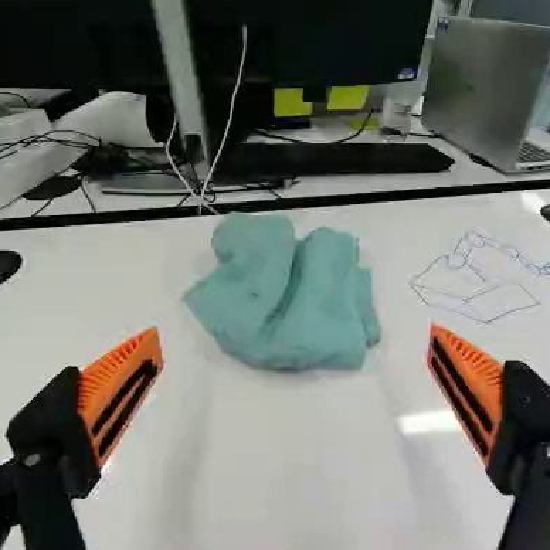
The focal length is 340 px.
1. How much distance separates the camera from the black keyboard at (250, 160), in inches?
23.4in
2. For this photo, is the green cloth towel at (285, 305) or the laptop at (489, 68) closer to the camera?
the green cloth towel
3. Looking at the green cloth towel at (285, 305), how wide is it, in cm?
19.7cm
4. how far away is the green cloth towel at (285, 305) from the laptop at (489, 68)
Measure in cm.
59.9cm
